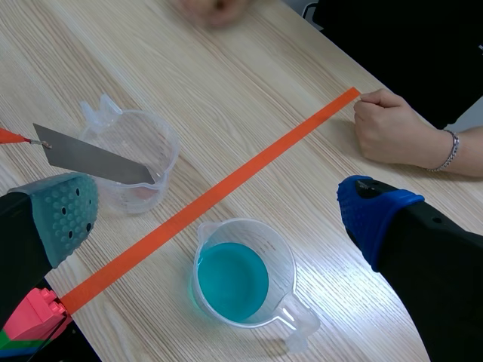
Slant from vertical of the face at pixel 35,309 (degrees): 50
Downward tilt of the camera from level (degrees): 62
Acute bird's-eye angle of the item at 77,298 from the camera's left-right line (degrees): 43
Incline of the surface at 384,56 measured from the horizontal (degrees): 86
